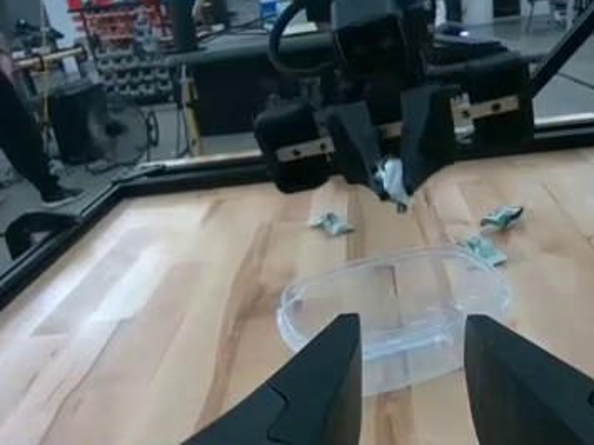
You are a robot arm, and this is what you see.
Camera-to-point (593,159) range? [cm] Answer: 63 cm.
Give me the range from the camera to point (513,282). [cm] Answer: 41 cm.
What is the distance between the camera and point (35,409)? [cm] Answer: 38 cm.
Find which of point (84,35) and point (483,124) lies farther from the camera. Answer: Point (84,35).
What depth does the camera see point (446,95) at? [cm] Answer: 34 cm.
